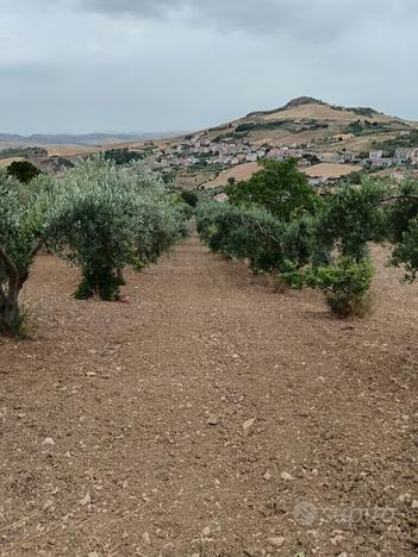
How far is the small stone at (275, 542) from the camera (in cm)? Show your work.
Opposite edges: (267, 541), (285, 540)
Actual size: about 16.1 cm
Apparent size = sqrt((285 - 267)^2 + (541 - 540)^2) = 18 px
Focal length: about 520 px
Depth = focal length * actual size / apparent size = 520 * 16.1 / 18 = 465.1 cm
